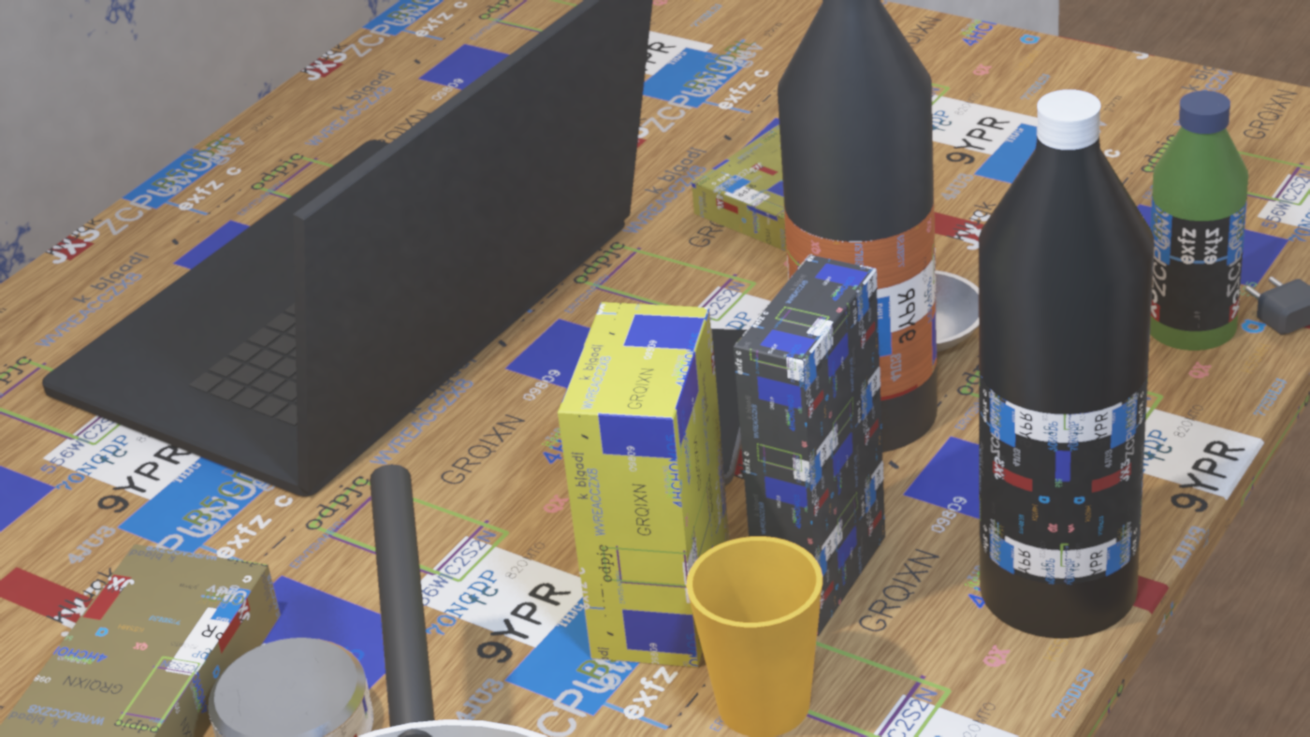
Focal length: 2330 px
Question: How far is the bottle at (1063, 383) from where the picture was taken?
Answer: 1.18 m

Question: For the spot at (776, 247) and the box at (644, 477), whose distance to the camera is larger?
Answer: the spot at (776, 247)

Question: What's the distance between the box at (644, 477) and the bottle at (1063, 383)?
Answer: 0.22 m

Question: the spot at (109, 133) or the spot at (248, 469) nearer to camera
Answer: the spot at (248, 469)

Question: what's the real distance the spot at (107, 659) to the spot at (473, 250)
Answer: 0.36 m

Question: How much is the distance from the laptop at (385, 266) to the spot at (65, 614)?
Answer: 0.28 m

Question: Please estimate how far the spot at (970, 421) lies from the spot at (776, 247).
Answer: 0.24 m

